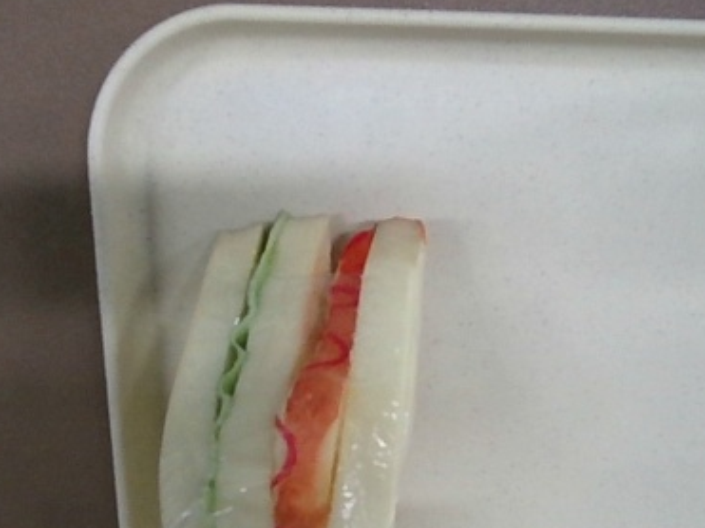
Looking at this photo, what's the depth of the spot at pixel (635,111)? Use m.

0.188 m

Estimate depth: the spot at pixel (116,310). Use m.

0.186 m

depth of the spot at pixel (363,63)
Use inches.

7.2 in

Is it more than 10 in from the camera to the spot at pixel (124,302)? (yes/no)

no

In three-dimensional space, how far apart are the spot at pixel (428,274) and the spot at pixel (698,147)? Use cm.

7.6 cm

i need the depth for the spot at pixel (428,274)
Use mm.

192 mm

